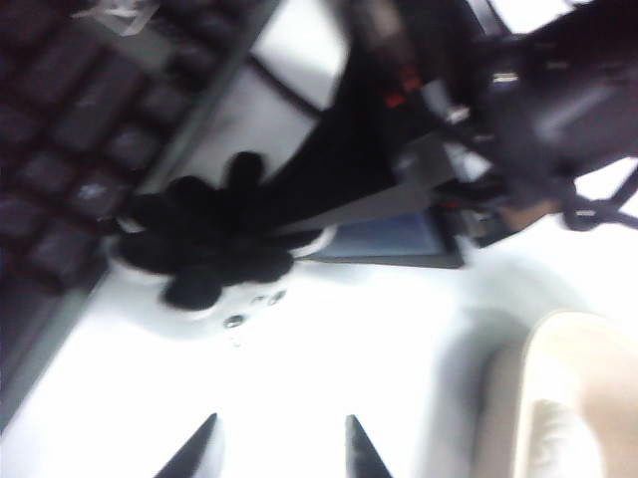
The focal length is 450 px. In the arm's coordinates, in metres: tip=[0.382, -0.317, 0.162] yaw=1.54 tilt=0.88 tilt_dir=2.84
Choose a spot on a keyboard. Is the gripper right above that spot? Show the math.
Keyboard: at (103, 109)
Where the gripper would land: (220, 406)
Error right in the image ≈ -0.060 m
Error up in the image ≈ 0.109 m
Image right, in the arm's axes = (cos(yaw), sin(yaw)) = (cos(1.54), sin(1.54)) = (0.031, 1.000)
Image up, in the arm's axes = (-sin(yaw), cos(yaw)) = (-1.000, 0.031)
Move = error right × image right + error up × image up = -0.060 × (0.031, 1.000) + 0.109 × (-1.000, 0.031) = (-0.111, -0.057) m
Target = tip + move = (0.382, -0.317) + (-0.111, -0.057) = (0.271, -0.374) m
Length of the move = √((-0.111)² + (-0.057)²) = 0.125 m
Lined up (within 0.02 m)? 0.125 ≥ 0.02, so no
